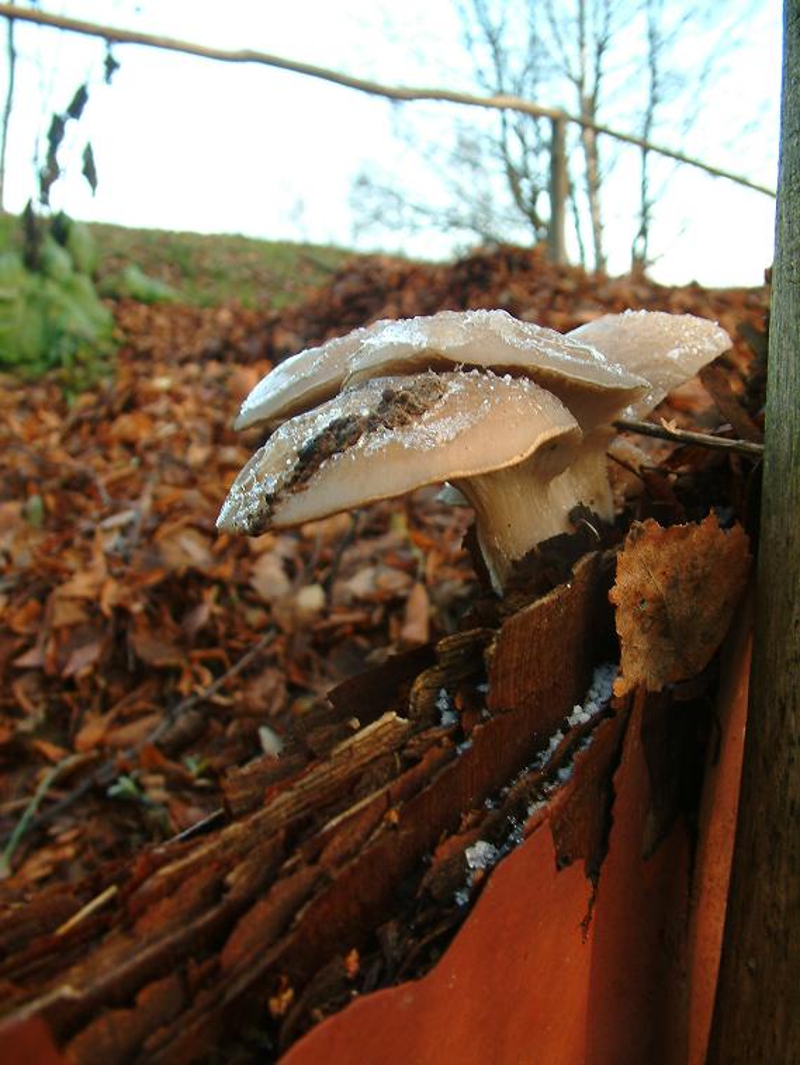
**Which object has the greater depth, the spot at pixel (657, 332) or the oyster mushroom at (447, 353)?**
the spot at pixel (657, 332)

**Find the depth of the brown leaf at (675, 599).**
21.3 centimetres

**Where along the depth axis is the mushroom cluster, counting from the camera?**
20.6 centimetres

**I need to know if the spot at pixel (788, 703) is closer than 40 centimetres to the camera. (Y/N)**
Y

